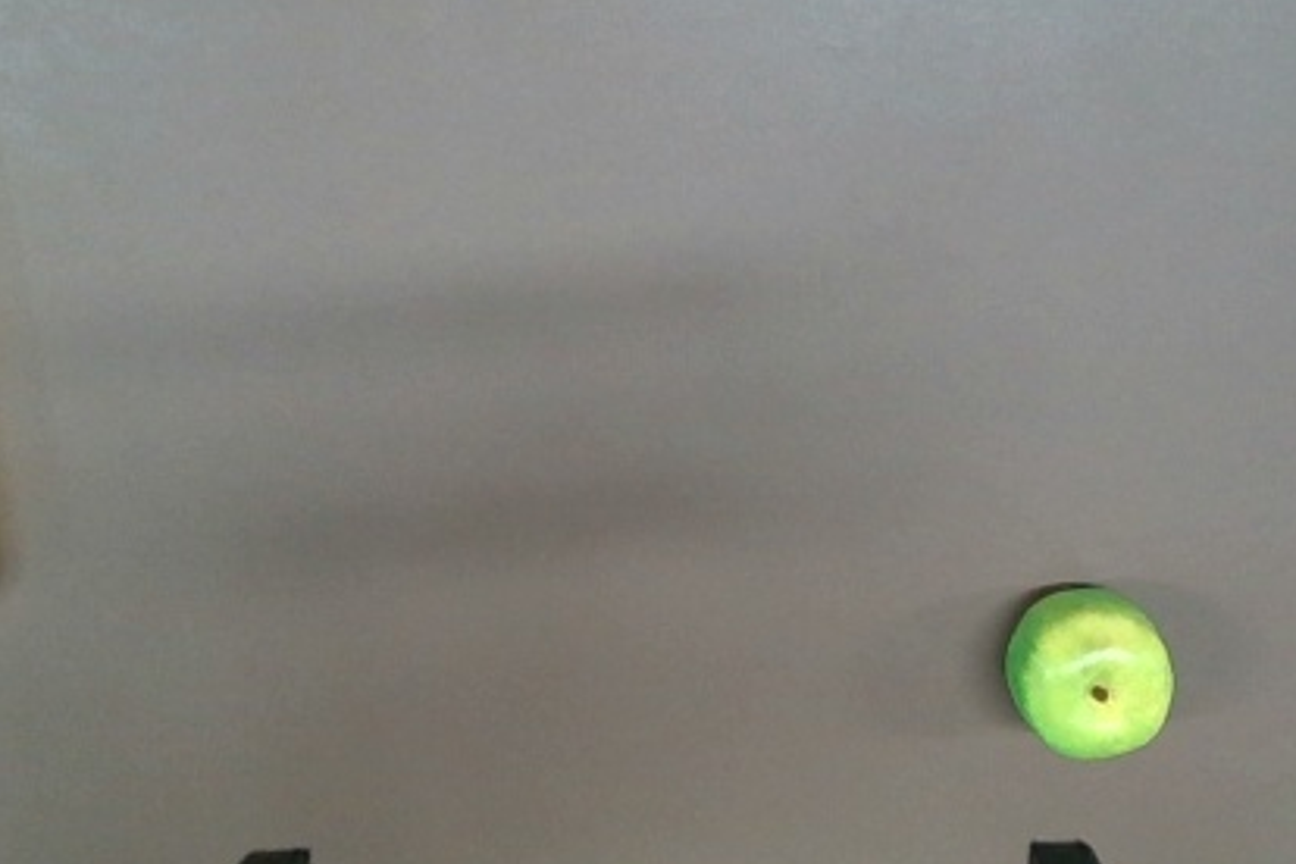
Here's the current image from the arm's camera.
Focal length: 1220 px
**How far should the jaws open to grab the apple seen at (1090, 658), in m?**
About 0.075 meters.

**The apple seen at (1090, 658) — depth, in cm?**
About 57.6 centimeters.

